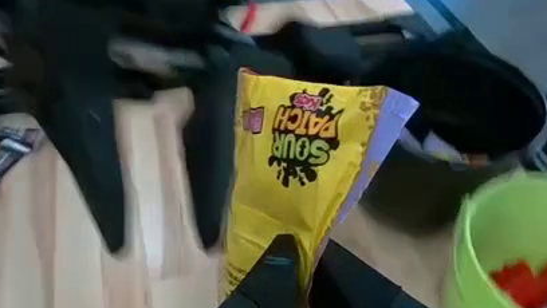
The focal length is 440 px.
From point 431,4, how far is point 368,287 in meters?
2.81

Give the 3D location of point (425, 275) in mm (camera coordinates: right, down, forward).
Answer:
(151, 121, 427)

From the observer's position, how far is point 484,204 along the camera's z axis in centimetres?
36.5

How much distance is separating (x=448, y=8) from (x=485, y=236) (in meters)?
2.48

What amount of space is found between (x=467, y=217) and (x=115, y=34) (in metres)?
0.28

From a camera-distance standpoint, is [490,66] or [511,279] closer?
[511,279]

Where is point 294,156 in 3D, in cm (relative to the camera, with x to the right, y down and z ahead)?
(0.5, 0.1, 10.2)

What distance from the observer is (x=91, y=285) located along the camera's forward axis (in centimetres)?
40.4

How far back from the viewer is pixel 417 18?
0.75m

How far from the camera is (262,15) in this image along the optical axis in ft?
2.42

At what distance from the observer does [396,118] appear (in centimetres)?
9.0

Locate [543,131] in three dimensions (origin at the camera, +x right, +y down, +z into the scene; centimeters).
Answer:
(23.1, -1.9, 37.4)

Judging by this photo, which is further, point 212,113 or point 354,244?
point 354,244

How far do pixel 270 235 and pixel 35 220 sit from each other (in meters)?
0.43

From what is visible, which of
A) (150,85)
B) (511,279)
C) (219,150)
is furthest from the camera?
(511,279)

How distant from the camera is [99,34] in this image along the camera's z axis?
14.8 centimetres

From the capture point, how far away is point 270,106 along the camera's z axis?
0.348ft

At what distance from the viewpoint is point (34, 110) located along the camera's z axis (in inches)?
6.25

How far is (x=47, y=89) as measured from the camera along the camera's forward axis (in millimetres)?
150

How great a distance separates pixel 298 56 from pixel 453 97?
0.35m

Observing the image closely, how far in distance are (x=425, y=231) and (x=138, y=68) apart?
1.166 ft

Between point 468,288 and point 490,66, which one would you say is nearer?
point 468,288

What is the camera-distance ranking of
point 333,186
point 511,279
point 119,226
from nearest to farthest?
point 333,186
point 119,226
point 511,279
